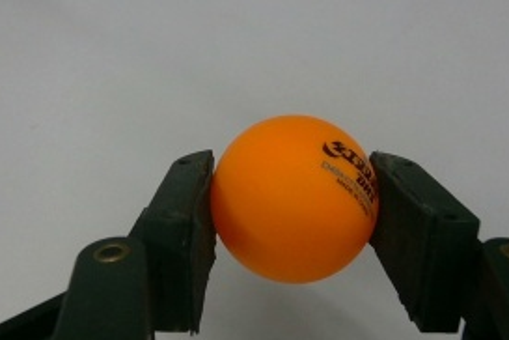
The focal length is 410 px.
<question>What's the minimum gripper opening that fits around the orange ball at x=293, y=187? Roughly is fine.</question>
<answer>4 centimeters</answer>
